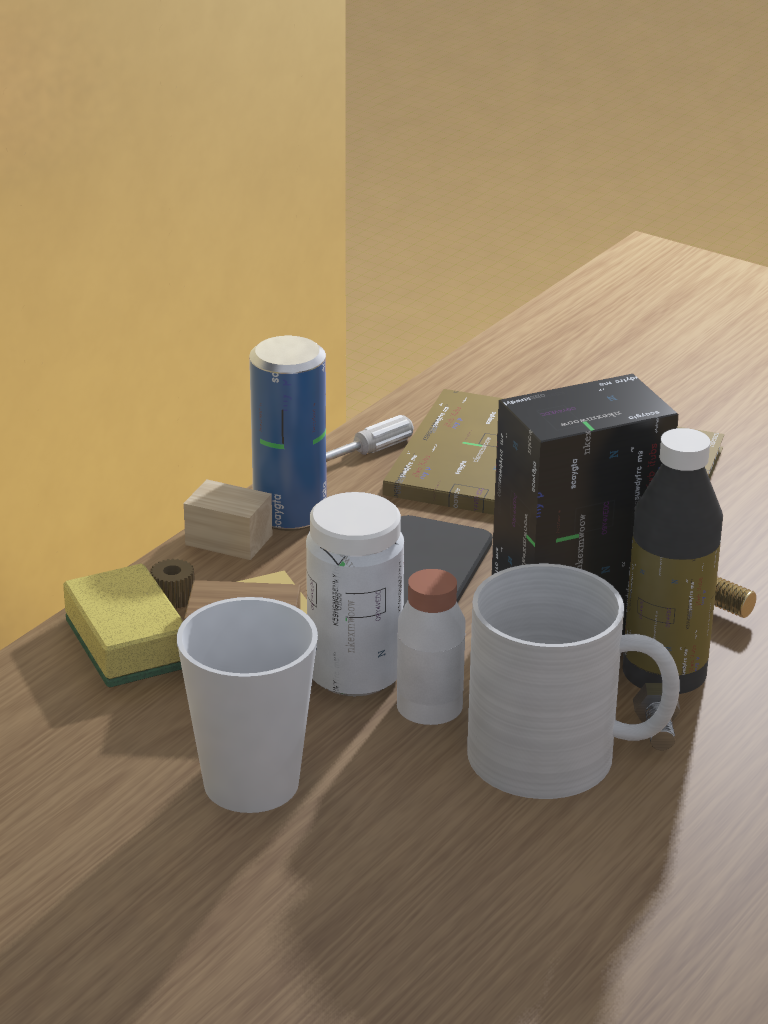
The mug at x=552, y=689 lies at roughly 1.28 meters from the camera.
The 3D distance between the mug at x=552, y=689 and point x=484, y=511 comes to 0.34 meters.
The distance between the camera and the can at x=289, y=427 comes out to 1.53 meters.
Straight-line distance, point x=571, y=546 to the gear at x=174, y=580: 0.28 meters.
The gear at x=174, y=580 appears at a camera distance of 1.48 meters.
